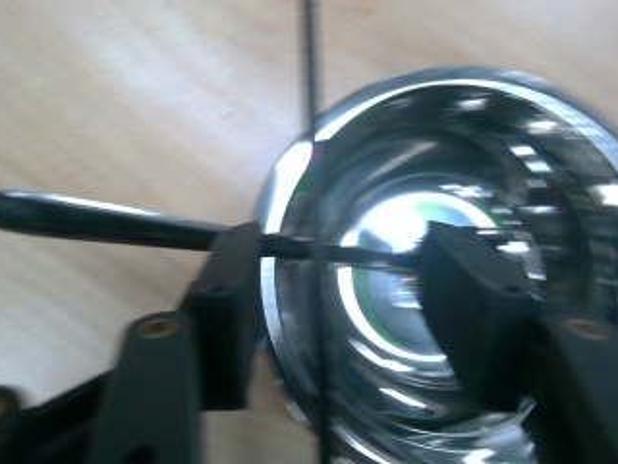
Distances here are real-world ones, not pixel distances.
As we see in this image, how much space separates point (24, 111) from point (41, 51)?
0.098 feet

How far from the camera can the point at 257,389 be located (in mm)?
176

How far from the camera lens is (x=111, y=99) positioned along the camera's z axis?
19.1cm

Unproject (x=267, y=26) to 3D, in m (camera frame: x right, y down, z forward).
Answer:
(-0.020, -0.096, 0.196)

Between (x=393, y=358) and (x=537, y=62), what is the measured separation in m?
0.15

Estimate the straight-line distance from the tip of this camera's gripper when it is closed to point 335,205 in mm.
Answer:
57

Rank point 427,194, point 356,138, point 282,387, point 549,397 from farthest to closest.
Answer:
point 427,194
point 356,138
point 282,387
point 549,397

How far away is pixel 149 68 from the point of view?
0.634ft

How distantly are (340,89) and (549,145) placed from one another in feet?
0.29

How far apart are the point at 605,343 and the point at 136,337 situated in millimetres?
72

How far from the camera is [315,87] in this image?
0.629ft

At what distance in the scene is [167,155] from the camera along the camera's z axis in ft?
0.62

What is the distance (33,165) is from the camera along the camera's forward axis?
18.8 cm

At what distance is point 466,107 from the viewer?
0.483 ft

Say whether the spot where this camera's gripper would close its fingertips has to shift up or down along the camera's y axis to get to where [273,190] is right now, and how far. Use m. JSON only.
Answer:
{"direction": "up", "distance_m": 0.020}

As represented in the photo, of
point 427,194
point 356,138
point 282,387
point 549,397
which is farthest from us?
point 427,194

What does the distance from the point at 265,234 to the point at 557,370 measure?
0.07m

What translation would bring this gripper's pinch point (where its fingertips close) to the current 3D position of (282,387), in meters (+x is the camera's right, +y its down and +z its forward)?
(-0.015, 0.035, -0.002)

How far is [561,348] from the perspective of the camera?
0.06 meters

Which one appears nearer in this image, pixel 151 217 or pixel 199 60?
pixel 151 217

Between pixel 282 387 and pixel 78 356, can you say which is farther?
pixel 78 356

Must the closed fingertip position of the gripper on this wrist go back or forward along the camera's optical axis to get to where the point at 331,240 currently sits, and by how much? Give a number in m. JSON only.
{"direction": "forward", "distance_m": 0.057}

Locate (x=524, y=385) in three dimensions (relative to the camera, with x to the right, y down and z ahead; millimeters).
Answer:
(38, 27, 74)

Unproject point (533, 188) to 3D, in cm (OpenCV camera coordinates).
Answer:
(8.6, -1.7, 16.1)

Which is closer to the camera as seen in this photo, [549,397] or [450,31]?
[549,397]

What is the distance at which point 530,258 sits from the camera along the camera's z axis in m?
0.17

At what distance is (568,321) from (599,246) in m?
0.10
